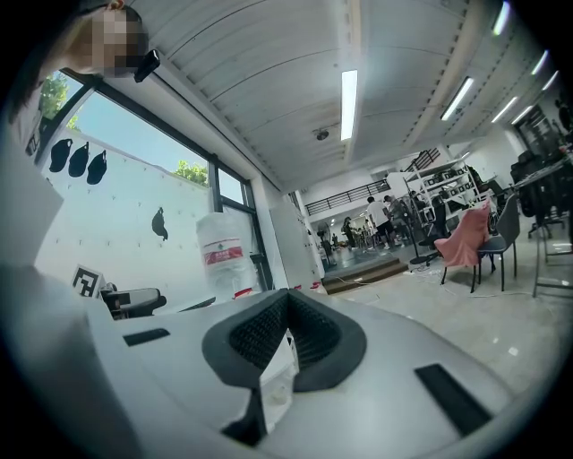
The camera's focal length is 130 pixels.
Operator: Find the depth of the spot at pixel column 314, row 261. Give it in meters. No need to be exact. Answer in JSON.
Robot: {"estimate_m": 2.4}
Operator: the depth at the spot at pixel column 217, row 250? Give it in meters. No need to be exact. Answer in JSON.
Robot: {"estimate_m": 0.6}
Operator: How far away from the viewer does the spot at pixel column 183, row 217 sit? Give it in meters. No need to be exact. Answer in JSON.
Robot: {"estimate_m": 1.1}
